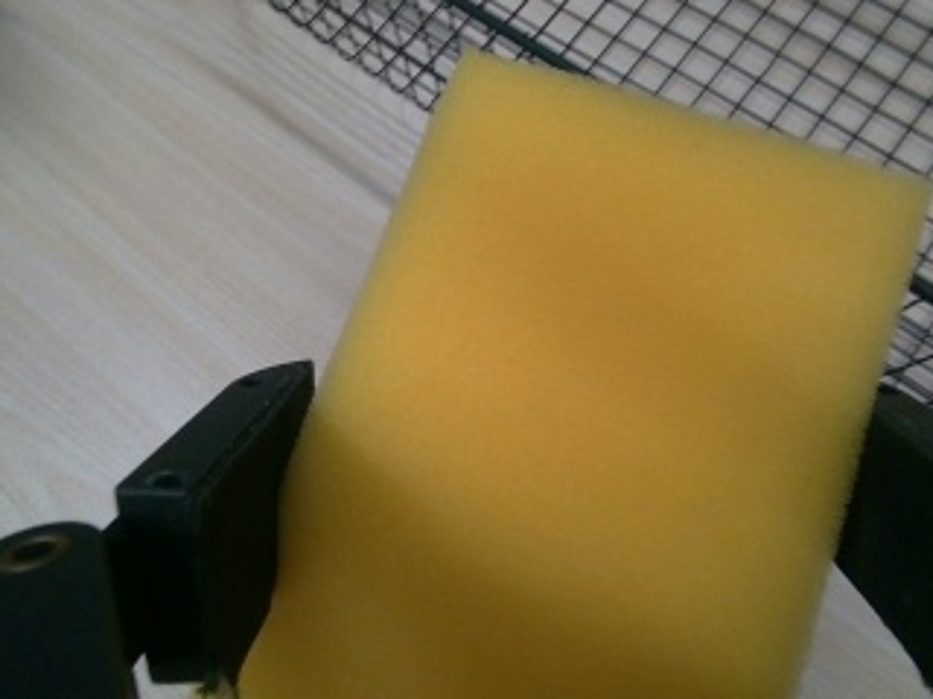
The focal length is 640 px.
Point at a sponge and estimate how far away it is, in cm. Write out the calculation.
Pixel: (604, 409)
Edge pixels: (329, 365), (844, 504)
Size in pixels = sqrt((844 - 329)^2 + (504 - 365)^2) = 533 px
Physical size: about 6.2 cm
Depth = focal length * physical size / size in pixels = 640 * 6.2 / 533 = 7.4 cm
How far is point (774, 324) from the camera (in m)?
0.072
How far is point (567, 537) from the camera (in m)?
0.070
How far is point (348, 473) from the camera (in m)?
0.075
